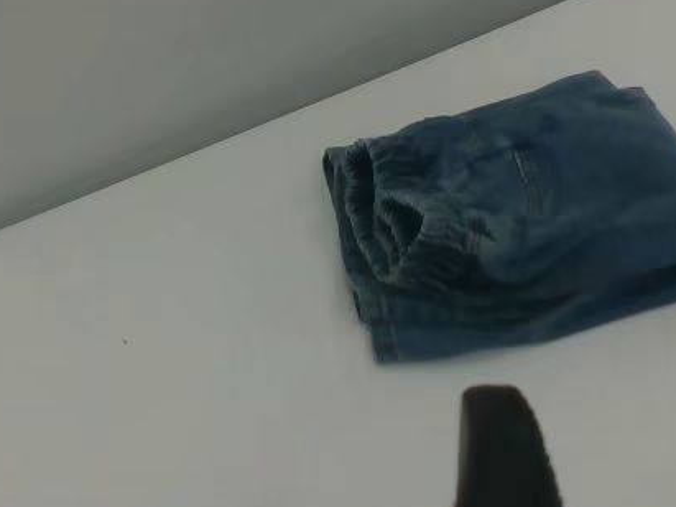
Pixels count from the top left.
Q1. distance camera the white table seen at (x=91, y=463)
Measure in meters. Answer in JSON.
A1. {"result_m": 0.630}

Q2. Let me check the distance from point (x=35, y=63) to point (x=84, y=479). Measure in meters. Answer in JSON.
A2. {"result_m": 0.289}

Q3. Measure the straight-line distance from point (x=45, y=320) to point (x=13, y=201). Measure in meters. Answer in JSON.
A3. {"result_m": 0.126}

